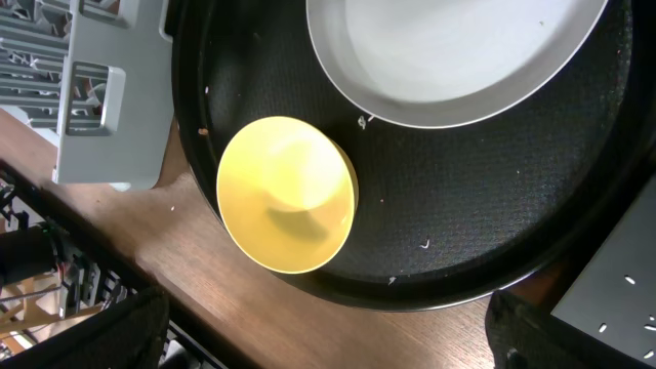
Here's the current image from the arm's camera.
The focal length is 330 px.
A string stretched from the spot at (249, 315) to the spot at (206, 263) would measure 7.3 cm.
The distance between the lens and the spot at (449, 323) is 26.6 cm.
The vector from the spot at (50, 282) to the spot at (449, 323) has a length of 49.6 cm.
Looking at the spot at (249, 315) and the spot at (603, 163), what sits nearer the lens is the spot at (603, 163).
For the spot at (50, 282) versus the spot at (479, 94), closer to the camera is the spot at (479, 94).
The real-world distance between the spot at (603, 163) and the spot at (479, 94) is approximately 8.6 cm.
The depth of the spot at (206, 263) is 36.6 cm.
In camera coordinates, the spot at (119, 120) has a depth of 30.4 cm.
